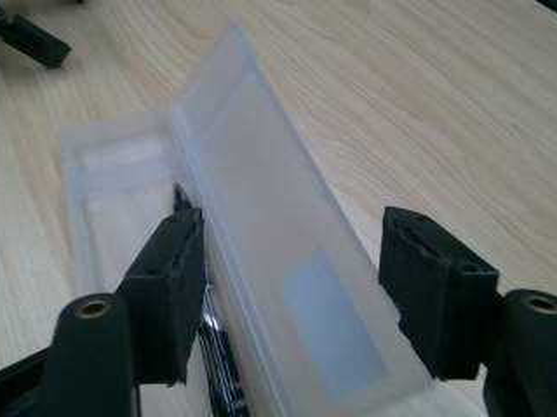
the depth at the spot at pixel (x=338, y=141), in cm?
27.6
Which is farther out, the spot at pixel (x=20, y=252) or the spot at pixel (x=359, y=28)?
spot at pixel (x=359, y=28)
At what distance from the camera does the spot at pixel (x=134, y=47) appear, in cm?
31.1
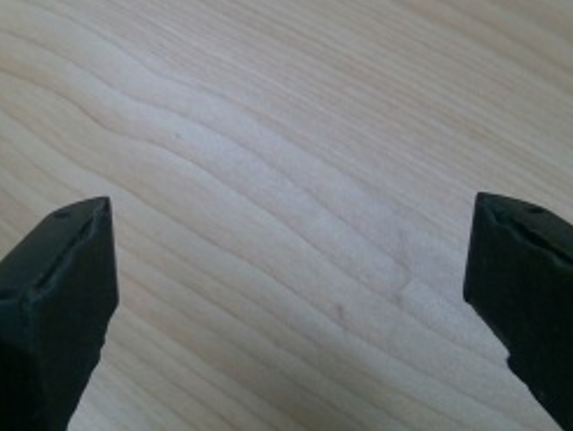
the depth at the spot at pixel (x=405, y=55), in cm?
18.4
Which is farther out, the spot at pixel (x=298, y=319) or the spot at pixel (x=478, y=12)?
spot at pixel (x=478, y=12)
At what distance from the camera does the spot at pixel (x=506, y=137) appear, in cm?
17.3
